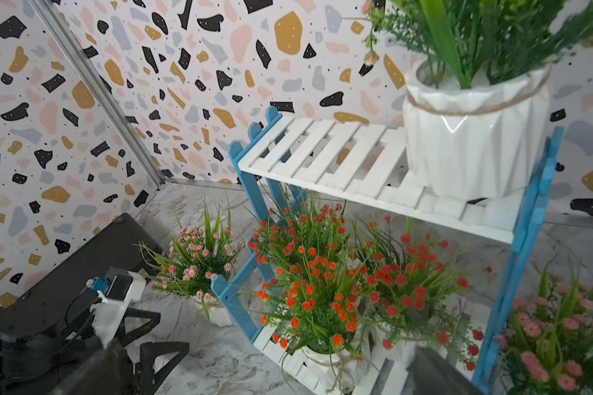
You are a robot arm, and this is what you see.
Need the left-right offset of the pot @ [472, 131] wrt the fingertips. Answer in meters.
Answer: Right: 0.131 meters.
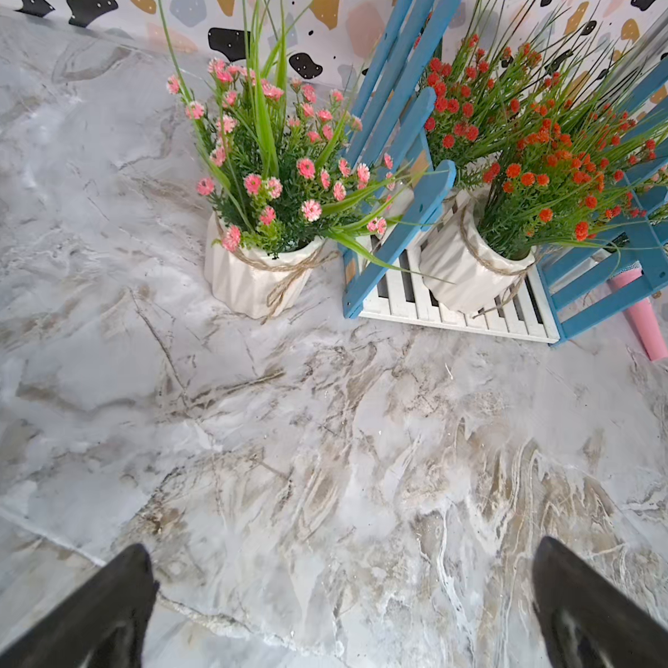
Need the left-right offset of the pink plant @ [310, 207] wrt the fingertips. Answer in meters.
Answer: Left: 0.018 meters.
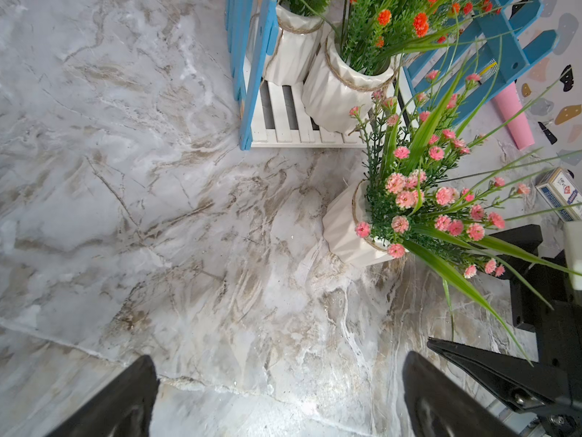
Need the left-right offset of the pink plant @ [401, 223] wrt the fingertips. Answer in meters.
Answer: Right: 0.099 meters.
